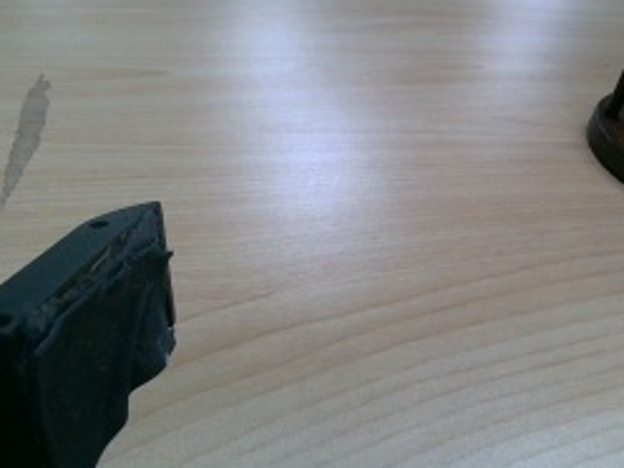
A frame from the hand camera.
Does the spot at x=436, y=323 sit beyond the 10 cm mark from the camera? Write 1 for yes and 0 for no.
1

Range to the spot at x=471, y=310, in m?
0.169

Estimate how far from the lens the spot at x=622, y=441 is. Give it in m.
0.137

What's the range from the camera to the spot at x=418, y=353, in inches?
6.1

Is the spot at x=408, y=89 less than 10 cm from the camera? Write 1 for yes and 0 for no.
0

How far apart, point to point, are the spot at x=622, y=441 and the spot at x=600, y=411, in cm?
0.9

